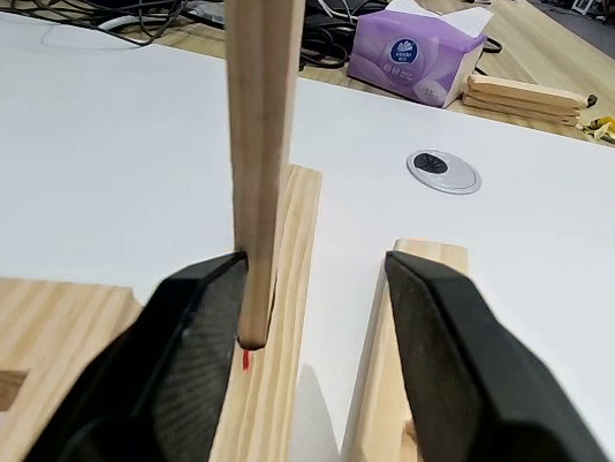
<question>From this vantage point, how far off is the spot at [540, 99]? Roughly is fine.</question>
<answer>40 centimetres.</answer>
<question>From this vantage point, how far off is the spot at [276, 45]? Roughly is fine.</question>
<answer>7 centimetres.</answer>
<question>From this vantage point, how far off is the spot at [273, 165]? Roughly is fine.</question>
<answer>8 centimetres.</answer>
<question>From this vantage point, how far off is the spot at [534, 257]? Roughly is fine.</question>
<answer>22 centimetres.</answer>
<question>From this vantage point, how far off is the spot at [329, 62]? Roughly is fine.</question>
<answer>44 centimetres.</answer>
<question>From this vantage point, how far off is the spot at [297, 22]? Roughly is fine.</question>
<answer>7 centimetres.</answer>
